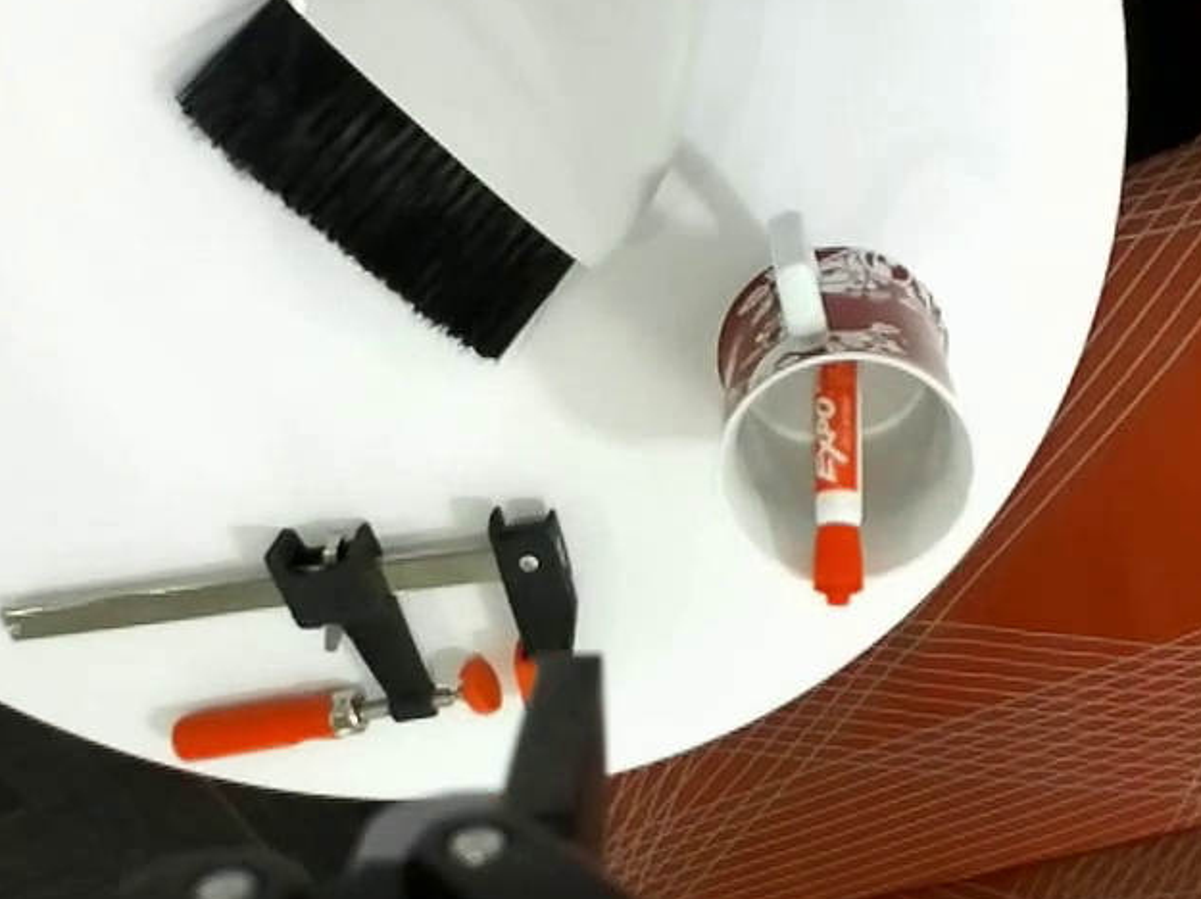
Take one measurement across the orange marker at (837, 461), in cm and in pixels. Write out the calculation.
Real span ≈ 7.7 cm
Edge pixels: (837, 364), (837, 604)
Apparent span = 604 - 364 = 240 px
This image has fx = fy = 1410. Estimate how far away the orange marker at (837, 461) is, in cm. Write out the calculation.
Distance = focal length · real span / apparent span = 1410 · 7.7 / 240 = 45.2 cm
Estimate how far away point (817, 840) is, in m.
1.130
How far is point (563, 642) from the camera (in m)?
0.614
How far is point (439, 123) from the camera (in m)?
0.469
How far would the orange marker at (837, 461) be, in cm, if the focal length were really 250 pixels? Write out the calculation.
Distance = focal length · real span / apparent span = 250 · 7.7 / 240 = 8.0 cm
